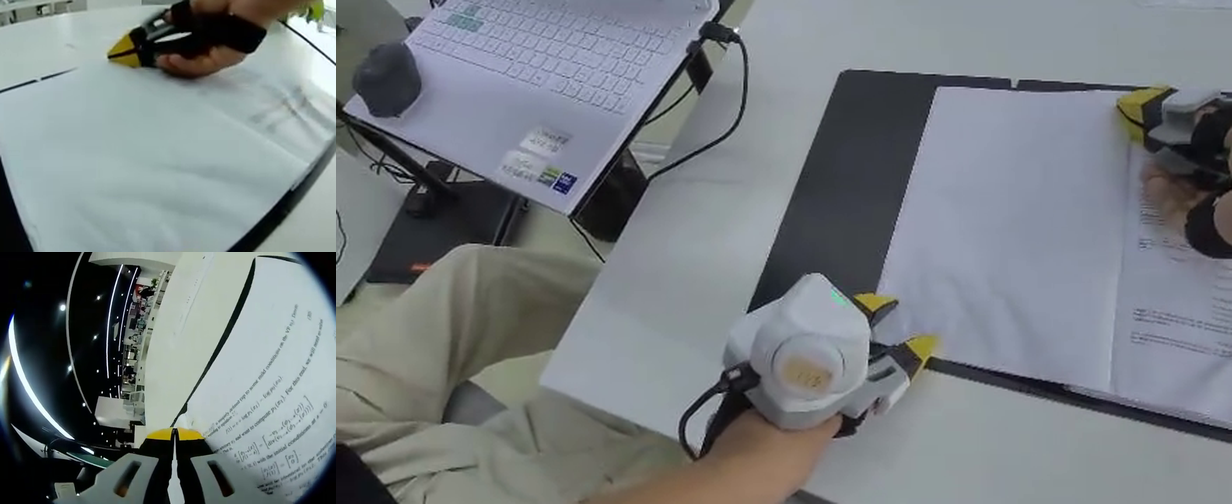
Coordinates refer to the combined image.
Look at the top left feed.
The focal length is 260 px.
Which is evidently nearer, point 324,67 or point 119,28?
point 324,67

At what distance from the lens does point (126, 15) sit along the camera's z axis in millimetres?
824

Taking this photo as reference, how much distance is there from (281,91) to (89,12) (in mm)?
858

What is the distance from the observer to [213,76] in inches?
12.62

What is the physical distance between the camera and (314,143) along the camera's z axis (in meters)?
0.209

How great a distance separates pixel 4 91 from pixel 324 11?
1.073m

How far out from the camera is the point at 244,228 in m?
0.141

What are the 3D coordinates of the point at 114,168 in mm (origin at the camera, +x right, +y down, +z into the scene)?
(-37, 30, 176)

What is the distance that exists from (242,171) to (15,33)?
0.734m

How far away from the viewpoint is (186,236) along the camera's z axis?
0.437ft

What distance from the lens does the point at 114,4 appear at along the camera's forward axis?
2.724m

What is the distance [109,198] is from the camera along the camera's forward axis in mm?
153

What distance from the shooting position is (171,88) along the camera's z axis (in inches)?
11.05

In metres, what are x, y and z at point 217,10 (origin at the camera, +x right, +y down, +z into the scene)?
(0.055, -0.120, 0.249)

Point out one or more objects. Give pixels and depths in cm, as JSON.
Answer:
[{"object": "blank page", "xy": [134, 154], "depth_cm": 19.0}]

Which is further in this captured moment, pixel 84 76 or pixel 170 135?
pixel 84 76

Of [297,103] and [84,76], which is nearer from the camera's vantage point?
[297,103]

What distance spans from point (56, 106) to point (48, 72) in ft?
0.401
